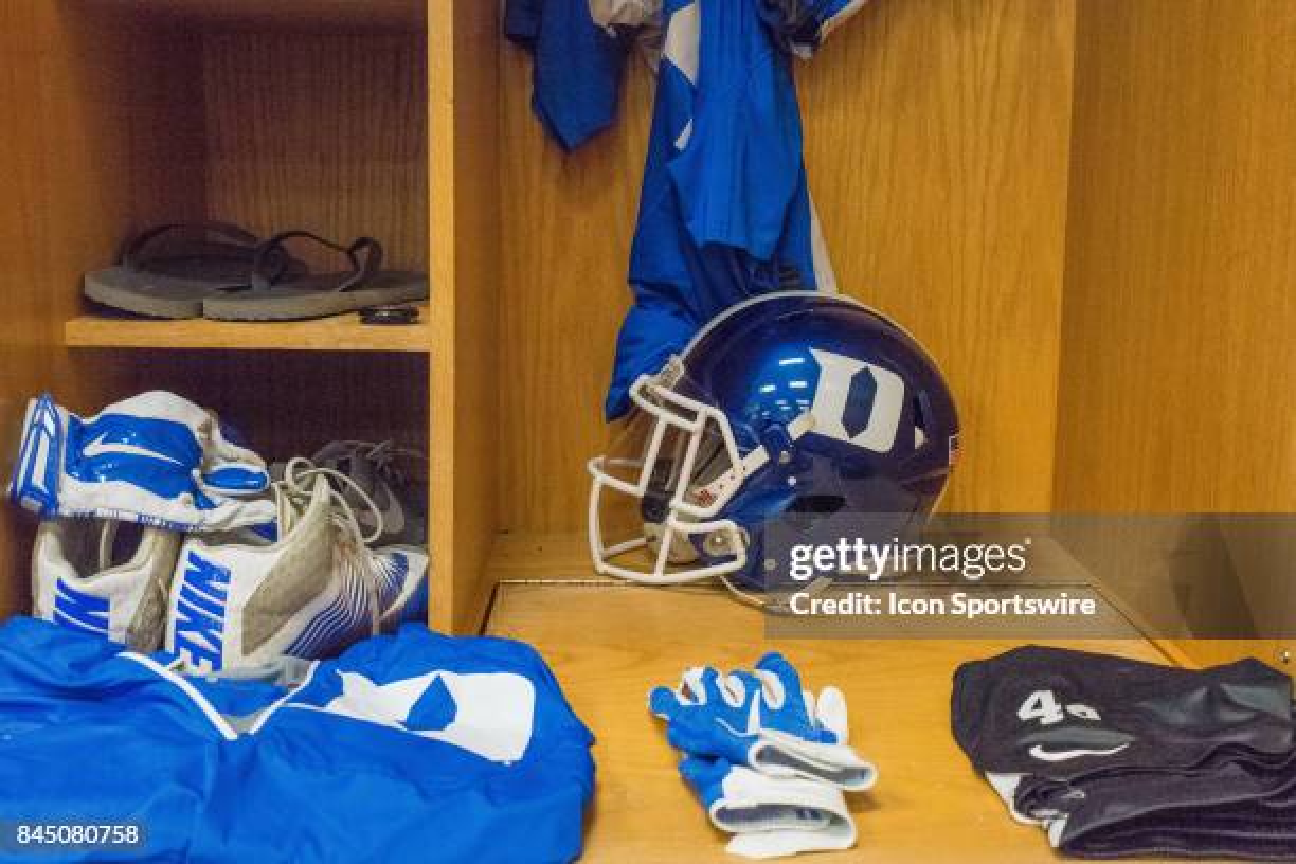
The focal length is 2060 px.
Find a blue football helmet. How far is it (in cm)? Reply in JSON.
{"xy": [771, 439], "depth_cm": 187.1}
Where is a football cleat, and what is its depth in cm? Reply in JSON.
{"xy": [291, 583], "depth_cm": 163.5}
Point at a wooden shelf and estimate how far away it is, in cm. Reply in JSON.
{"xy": [246, 335], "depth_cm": 170.4}
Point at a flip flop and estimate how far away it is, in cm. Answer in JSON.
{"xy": [314, 286], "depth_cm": 182.7}
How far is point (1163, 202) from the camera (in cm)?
182.5
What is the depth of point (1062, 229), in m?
2.15
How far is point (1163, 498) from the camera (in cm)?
181.7
